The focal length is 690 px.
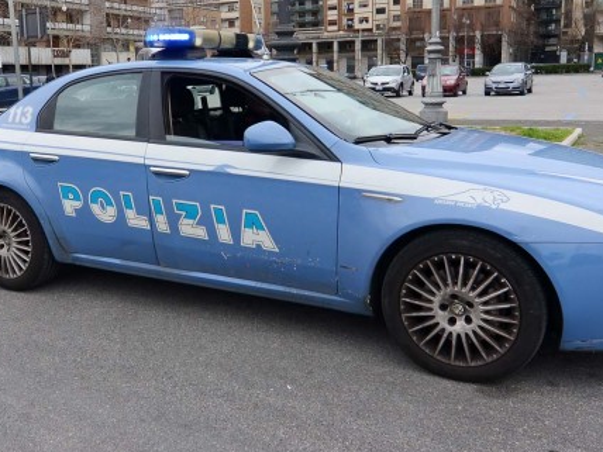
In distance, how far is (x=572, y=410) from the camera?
2834mm

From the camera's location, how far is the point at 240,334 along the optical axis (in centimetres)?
378

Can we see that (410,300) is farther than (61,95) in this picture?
No

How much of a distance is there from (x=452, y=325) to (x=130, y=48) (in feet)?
237

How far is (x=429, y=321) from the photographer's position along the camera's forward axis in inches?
125

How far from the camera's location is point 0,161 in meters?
4.49

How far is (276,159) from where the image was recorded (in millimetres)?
3473

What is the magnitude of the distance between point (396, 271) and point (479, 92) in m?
31.7

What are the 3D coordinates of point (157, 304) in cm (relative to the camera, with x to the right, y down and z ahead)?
(-88, 48, 430)

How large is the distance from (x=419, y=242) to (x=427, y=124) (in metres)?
1.28

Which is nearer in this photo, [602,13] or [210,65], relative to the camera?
[210,65]

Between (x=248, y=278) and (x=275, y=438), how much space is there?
44.5 inches

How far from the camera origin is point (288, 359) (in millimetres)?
3443

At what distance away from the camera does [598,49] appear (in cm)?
7544

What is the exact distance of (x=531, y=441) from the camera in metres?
2.62

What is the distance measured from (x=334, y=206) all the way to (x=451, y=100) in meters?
23.7

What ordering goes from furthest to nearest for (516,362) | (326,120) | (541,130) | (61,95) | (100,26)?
(100,26) > (541,130) > (61,95) > (326,120) > (516,362)

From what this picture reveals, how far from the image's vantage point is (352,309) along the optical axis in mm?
3441

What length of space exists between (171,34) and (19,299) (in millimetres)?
1940

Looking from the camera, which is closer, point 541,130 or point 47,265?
point 47,265

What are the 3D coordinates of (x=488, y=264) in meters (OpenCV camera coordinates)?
(0.82, 0.17, 2.96)

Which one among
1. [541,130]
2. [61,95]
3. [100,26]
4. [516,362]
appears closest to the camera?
[516,362]

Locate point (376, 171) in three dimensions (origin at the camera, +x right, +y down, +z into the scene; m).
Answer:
(0.36, -0.26, 3.22)
